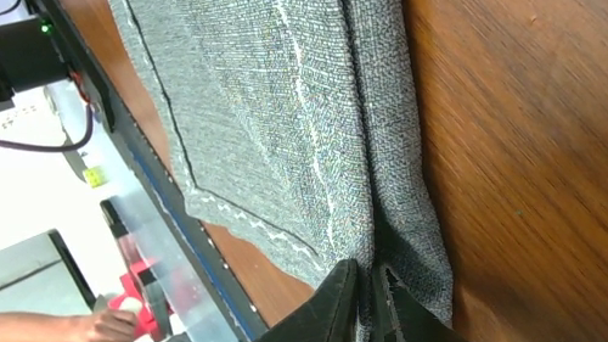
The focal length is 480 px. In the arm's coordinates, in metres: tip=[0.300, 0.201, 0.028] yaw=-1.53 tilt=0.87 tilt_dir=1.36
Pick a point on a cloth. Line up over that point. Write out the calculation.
Cloth: at (258, 21)
Where the gripper would land: (404, 243)
Gap right in the image: about -0.065 m
Gap up in the image: about 0.058 m
Image right, in the arm's axes = (cos(yaw), sin(yaw)) = (cos(-1.53), sin(-1.53)) = (0.041, -0.999)
Image up, in the arm's axes = (-sin(yaw), cos(yaw)) = (0.999, 0.041)
Move = gap right * image right + gap up * image up = -0.065 * (0.041, -0.999) + 0.058 * (0.999, 0.041) = (0.055, 0.067) m
Goal = tip + move = (0.300, 0.201) + (0.055, 0.067) = (0.355, 0.268) m
Length of the move = sqrt(0.055^2 + 0.067^2) = 0.087 m
Lined up before the move (within 0.02 m)? 0.087 >= 0.02, so no
